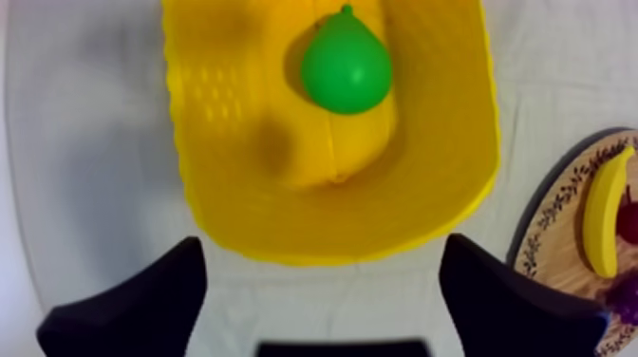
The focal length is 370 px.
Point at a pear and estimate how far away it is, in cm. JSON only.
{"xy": [346, 69], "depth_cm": 23.0}
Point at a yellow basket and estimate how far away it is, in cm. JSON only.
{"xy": [237, 143], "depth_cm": 27.9}
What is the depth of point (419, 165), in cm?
27.1
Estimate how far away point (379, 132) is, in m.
0.309
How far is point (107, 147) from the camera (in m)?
0.303
